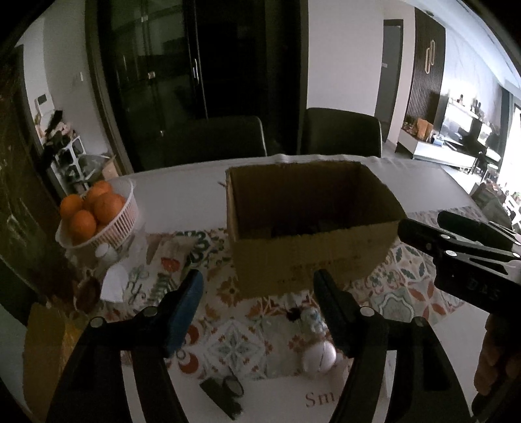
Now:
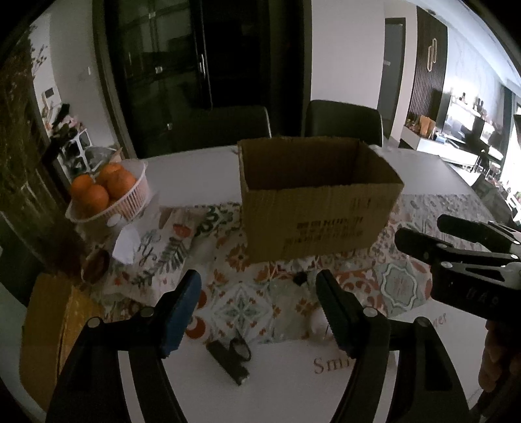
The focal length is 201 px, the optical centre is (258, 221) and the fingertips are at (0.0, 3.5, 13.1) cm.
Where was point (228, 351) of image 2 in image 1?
[221, 387]
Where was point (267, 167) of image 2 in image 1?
[259, 195]
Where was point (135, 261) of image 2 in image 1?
[124, 299]
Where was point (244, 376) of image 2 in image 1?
[237, 412]
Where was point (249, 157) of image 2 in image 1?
[239, 188]
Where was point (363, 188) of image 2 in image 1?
[363, 230]
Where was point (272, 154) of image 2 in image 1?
[264, 184]
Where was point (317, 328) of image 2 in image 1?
[310, 363]
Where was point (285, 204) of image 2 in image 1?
[277, 246]
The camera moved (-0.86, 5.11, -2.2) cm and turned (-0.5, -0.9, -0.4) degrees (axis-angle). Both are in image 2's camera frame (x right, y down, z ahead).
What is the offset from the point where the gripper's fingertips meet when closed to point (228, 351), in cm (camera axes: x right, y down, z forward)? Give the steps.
Match in image 1: (221, 387)
Lens distortion: too large to triangulate
Depth ≈ 21.5 cm
Right of the camera ≈ -3.8 cm
Down from the camera ≈ 16.6 cm
From the fingertips = (right, down, depth) − fingertips = (-3.8, 16.6, 21.5) − (0.0, 3.5, 13.1) = (-3.8, 13.1, 8.4) cm
Between the fingers? no
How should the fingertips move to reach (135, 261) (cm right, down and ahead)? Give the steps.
Match in image 1: (124, 299)
Lens distortion: too large to triangulate
Depth ≈ 25.9 cm
Right of the camera ≈ -18.6 cm
Down from the camera ≈ 6.1 cm
From the fingertips = (right, down, depth) − fingertips = (-18.6, 6.1, 25.9) − (0.0, 3.5, 13.1) = (-18.6, 2.6, 12.8) cm
Between the fingers? no
